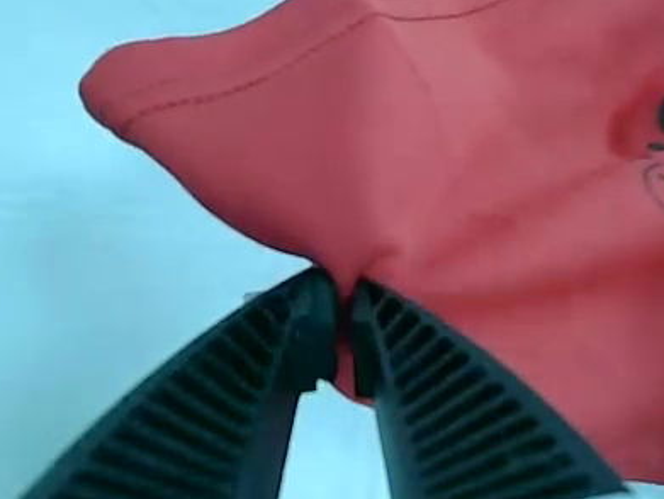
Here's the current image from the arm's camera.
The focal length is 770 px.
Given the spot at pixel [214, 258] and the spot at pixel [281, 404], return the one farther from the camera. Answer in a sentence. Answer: The spot at pixel [214, 258] sits farther back.
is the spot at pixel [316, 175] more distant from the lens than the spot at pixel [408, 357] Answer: Yes
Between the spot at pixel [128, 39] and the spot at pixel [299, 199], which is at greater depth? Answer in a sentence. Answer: The spot at pixel [128, 39] is deeper.
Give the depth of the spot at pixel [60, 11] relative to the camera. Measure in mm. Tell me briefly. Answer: Somewhere near 250 millimetres.
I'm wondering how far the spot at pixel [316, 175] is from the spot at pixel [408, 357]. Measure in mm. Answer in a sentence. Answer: The distance is about 51 millimetres.
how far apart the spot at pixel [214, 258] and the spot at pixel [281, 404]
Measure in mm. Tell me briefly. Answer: Around 151 millimetres, point to point.
